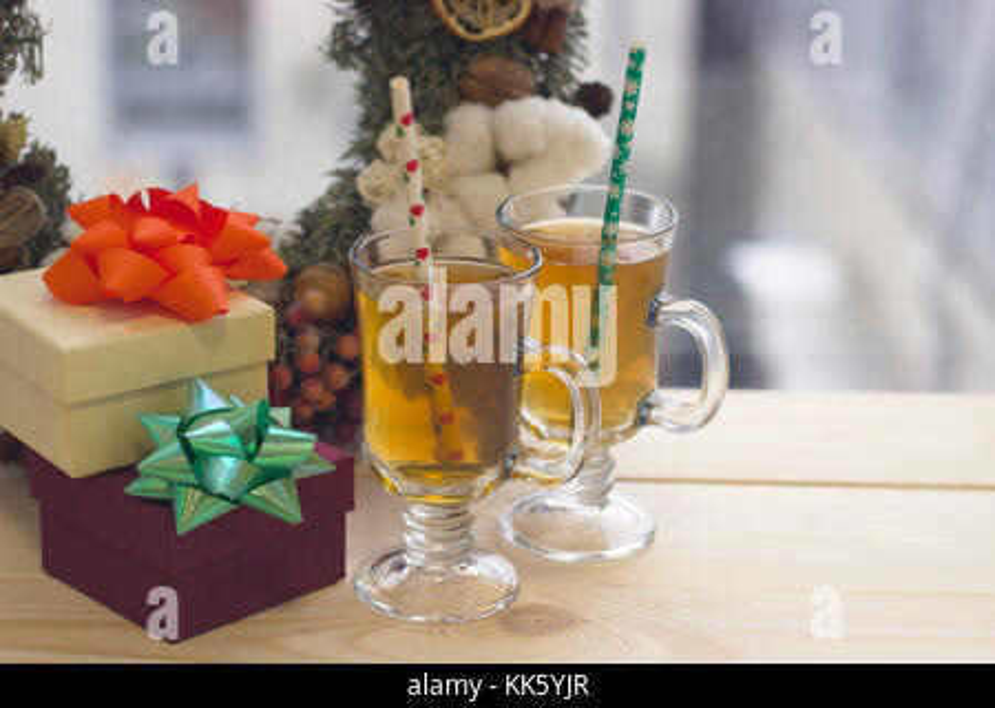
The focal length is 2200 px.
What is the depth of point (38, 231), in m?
0.975
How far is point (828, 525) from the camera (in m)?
0.944
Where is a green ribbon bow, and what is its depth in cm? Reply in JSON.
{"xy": [226, 459], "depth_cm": 82.8}
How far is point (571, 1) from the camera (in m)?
1.001
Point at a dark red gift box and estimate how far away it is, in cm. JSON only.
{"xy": [195, 558], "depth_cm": 83.1}
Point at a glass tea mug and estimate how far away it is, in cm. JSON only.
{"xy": [452, 410], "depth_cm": 84.0}
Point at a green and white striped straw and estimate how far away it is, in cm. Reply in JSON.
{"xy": [615, 195], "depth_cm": 87.9}
